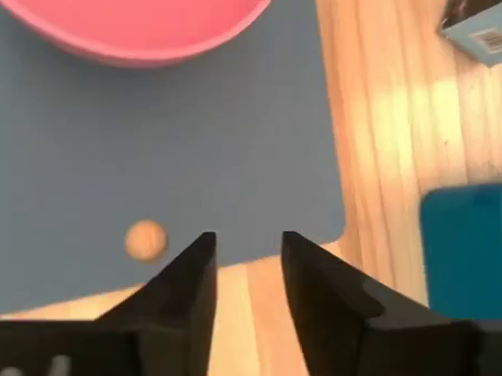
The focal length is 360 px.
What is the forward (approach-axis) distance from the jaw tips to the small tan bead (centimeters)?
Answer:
9.6
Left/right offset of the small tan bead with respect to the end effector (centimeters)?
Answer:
left by 5.6
